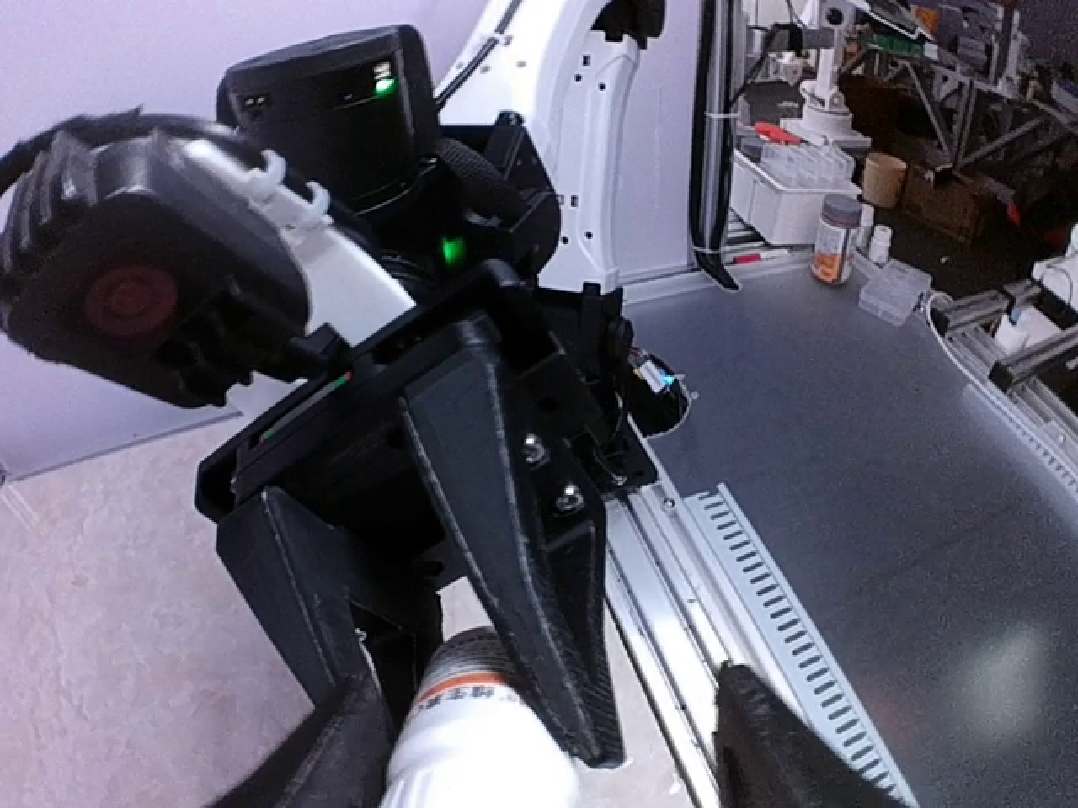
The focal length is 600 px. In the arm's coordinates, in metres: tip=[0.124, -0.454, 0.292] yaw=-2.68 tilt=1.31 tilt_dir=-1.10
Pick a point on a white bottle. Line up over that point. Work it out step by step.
White bottle: pixel (474, 748)
Where the gripper would land: (548, 699)
Gap right in the picture ≈ -0.011 m
Gap up in the picture ≈ -0.013 m
Picture right, in the arm's axes = (cos(yaw), sin(yaw)) = (cos(-2.68), sin(-2.68)) = (-0.895, -0.445)
Picture up, in the arm's axes = (-sin(yaw), cos(yaw)) = (0.445, -0.895)
Move = gap right · picture right + gap up · picture up = -0.011 · (-0.895, -0.445) + (-0.013) · (0.445, -0.895) = (0.004, 0.017) m
Goal = tip + move = (0.124, -0.454) + (0.004, 0.017) = (0.128, -0.437) m
Length of the move = √(0.004² + 0.017²) = 0.017 m
Lined up before the move (within 0.02 m)? 0.017 < 0.02, so yes
